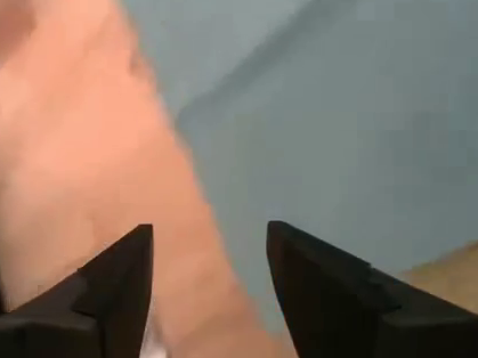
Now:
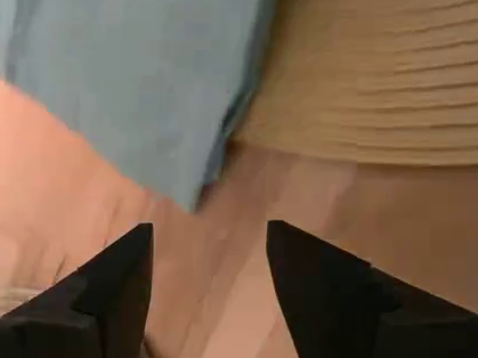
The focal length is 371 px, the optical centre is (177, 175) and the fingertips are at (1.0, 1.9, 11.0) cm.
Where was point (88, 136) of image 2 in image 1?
[214, 209]
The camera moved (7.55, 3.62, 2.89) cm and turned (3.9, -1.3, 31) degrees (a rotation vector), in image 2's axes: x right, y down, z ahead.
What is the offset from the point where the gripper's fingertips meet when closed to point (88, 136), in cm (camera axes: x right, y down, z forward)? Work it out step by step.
In image 1: (214, 209)
Lens distortion: small
Without the rotation = (214, 209) rotated by (-3.9, 1.3, -31) degrees = (241, 207)
Disparity in x = 241 - 88 = 153 px
Pixels from centre = 241 - 177 = 64 px
Depth = (focal length · move right - pixels from centre · move ahead) / disparity = (371 · 7.55 - 64 · 2.89) / 153 = (2801.05 - 184.96) / 153 = 2616.09 / 153 = 17.1 cm
Right of the camera = (x - centre x) · depth / focal length = (88 - 177) · 17.1 / 371 = -4.1 cm
Down from the camera = (y - centre y) · depth / focal length = (136 - 175) · 17.1 / 371 = -1.8 cm
From the fingertips = (right, down, depth) - fingertips = (-4.1, -1.8, 17.1) - (1.0, 1.9, 11.0) = (-5.1, -3.7, 6.1) cm
Would closing now pinch that exact spot? no
